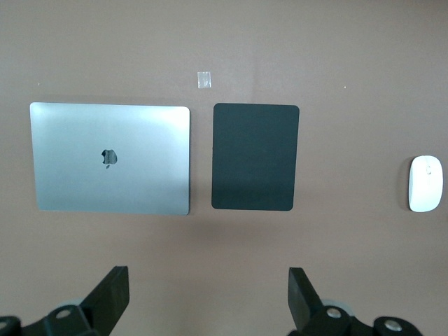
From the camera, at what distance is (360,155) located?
53.0cm

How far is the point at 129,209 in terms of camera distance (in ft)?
1.775

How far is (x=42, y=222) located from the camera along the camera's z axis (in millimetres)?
554

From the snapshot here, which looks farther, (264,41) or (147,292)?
(147,292)

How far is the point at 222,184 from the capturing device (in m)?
0.540

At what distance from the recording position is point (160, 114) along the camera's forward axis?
1.671 feet

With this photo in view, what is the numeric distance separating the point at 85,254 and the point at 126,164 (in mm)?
217

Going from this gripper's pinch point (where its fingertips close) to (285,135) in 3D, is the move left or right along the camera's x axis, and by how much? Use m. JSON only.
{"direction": "right", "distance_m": 0.124}

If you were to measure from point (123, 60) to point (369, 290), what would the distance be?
0.685 meters

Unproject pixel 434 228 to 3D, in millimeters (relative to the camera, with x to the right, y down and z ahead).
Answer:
(428, 118, 553)

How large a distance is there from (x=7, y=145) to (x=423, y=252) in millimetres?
873

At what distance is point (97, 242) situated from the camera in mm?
560

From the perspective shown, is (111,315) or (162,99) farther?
(162,99)

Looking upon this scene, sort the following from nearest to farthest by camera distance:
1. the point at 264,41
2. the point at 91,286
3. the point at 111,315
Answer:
the point at 111,315, the point at 264,41, the point at 91,286

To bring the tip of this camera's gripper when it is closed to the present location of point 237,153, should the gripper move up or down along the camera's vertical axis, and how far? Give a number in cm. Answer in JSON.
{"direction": "up", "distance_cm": 9.6}

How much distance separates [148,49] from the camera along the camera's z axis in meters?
0.500

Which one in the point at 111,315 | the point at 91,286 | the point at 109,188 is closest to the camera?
the point at 111,315

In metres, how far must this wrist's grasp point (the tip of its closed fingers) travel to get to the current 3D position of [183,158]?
0.375

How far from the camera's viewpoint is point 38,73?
20.01 inches

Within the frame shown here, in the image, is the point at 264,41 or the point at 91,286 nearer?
the point at 264,41

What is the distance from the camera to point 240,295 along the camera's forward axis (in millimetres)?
579

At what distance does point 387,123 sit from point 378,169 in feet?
0.298

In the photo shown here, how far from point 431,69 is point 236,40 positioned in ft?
1.209

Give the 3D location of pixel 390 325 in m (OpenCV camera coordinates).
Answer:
(0.057, 0.054, 0.094)

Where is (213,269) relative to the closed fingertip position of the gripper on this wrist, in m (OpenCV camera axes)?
(-0.017, 0.145, 0.405)

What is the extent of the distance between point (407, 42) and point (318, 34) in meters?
0.164

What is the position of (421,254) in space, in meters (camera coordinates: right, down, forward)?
(0.408, 0.176, 0.563)
